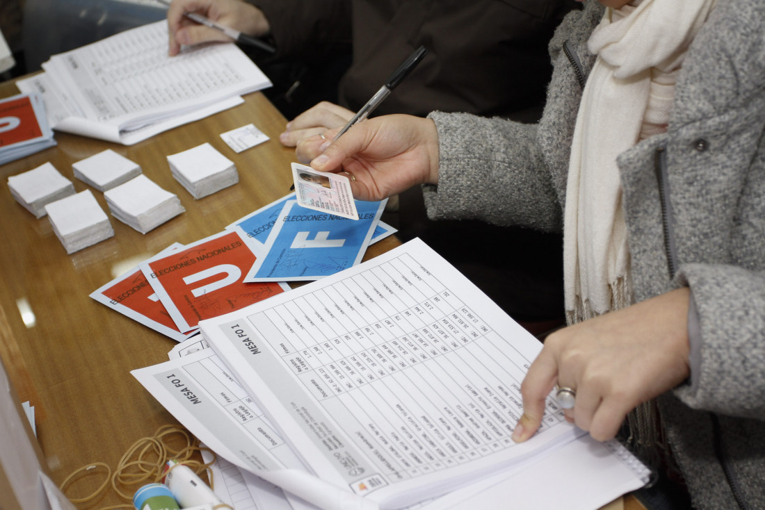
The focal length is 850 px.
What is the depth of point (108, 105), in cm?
132.4
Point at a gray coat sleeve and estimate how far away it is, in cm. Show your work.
Position in the image: (492, 174)
Opposite edges: (429, 116), (560, 217)
Span in pixels = sqrt((560 - 429)**2 + (217 - 116)**2) = 165 px
Physical span ~ 21.8 cm
Depth = focal length * physical span / span in pixels = 850 * 21.8 / 165 = 112.3 cm
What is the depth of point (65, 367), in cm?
94.7
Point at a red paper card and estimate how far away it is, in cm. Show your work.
Position in the image: (206, 279)
Opposite edges: (151, 285), (284, 283)
Span in pixels = sqrt((284 - 151)**2 + (285 - 283)**2) = 133 px
Physical span ~ 16.1 cm
Depth = focal length * physical span / span in pixels = 850 * 16.1 / 133 = 102.9 cm
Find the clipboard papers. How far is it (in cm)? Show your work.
Position in the image: (140, 85)
Opposite edges: (21, 89), (262, 73)
Span in pixels = sqrt((262 - 21)**2 + (89 - 73)**2) = 242 px
Physical span ~ 39.0 cm
Depth = focal length * physical span / span in pixels = 850 * 39.0 / 242 = 137.0 cm
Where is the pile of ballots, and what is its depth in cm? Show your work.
Position in the image: (242, 264)
Opposite edges: (111, 307), (380, 218)
Span in pixels = sqrt((380 - 111)**2 + (307 - 218)**2) = 283 px
Physical span ~ 34.5 cm
Depth = focal length * physical span / span in pixels = 850 * 34.5 / 283 = 103.6 cm
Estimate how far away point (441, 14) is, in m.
1.312
